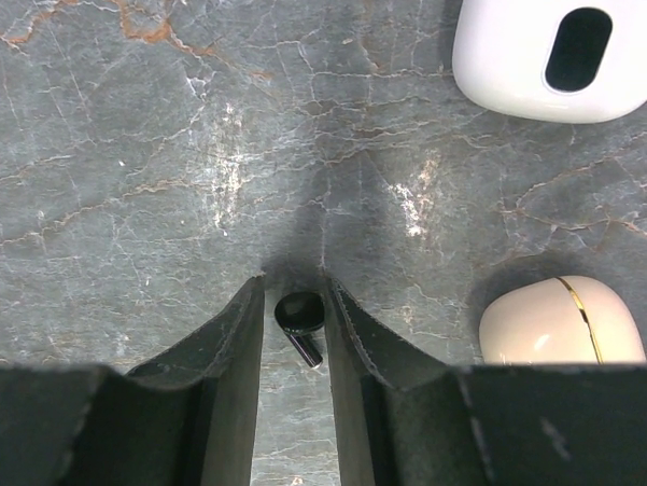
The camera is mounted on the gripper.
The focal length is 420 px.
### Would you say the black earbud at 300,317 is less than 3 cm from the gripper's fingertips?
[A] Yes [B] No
A

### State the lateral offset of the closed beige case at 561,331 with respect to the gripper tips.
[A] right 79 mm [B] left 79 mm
A

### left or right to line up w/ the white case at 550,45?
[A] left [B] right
B

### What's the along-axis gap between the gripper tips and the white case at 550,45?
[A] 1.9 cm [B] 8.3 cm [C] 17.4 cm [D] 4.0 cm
A

